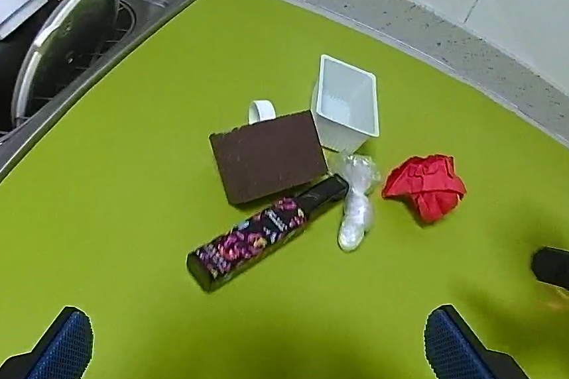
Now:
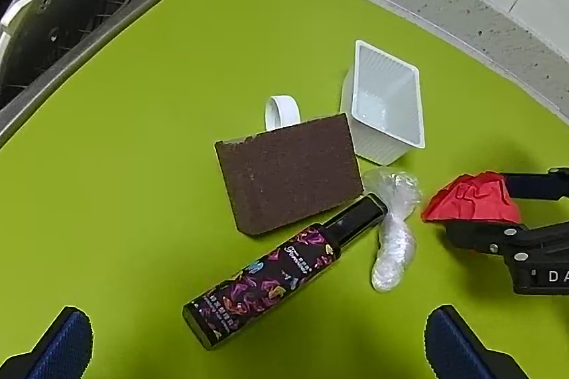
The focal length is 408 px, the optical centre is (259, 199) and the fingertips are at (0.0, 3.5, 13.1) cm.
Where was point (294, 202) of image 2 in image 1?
[273, 176]
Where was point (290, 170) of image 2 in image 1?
[269, 153]
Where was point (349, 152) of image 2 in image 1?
[315, 141]
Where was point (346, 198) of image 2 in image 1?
[314, 176]
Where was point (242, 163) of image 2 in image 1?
[230, 148]
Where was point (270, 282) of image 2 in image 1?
[254, 235]
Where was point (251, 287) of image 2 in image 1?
[239, 239]
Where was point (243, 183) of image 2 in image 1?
[231, 163]
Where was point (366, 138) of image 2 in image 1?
[331, 131]
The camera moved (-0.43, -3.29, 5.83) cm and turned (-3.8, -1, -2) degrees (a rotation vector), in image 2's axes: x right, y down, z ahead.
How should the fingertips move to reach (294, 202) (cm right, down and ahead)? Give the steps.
Same point in image 1: (273, 176)
Lens distortion: small
Corrected for the turn = (273, 176) rotated by (3.8, 1, 2) degrees = (282, 149)
Parallax in y = 149 − 202 = -53 px
Pixels from centre = 149 − 199 = -50 px
Depth = (focal length × move down − pixels from centre × move ahead) / parallax = (408 × (-3.29) − (-50) × 5.83) / (-53) = (-1342.32 − (-291.5)) / (-53) = -1050.82 / (-53) = 19.8 cm
Right of the camera = (x − centre x) × depth / focal length = (294 − 259) × 19.8 / 408 = 1.7 cm
Down from the camera = (y − centre y) × depth / focal length = (202 − 199) × 19.8 / 408 = 0.1 cm
From the fingertips = (right, down, depth) − fingertips = (1.7, 0.1, 19.8) − (0.0, 3.5, 13.1) = (1.7, -3.4, 6.7) cm
Between the fingers? no
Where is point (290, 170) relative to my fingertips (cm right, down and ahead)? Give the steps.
Same point in image 1: (269, 153)
Lens distortion: small
Corrected for the turn = (269, 153) rotated by (3.8, 1, 2) degrees = (278, 126)
Parallax in y = 126 − 170 = -44 px
Pixels from centre = 126 − 199 = -73 px
Depth = (focal length × move down − pixels from centre × move ahead) / parallax = (408 × (-3.29) − (-73) × 5.83) / (-44) = (-1342.32 − (-425.59)) / (-44) = -916.73 / (-44) = 20.8 cm
Right of the camera = (x − centre x) × depth / focal length = (290 − 259) × 20.8 / 408 = 1.6 cm
Down from the camera = (y − centre y) × depth / focal length = (170 − 199) × 20.8 / 408 = -1.5 cm
From the fingertips = (right, down, depth) − fingertips = (1.6, -1.5, 20.8) − (0.0, 3.5, 13.1) = (1.6, -5.0, 7.7) cm
Between the fingers? no
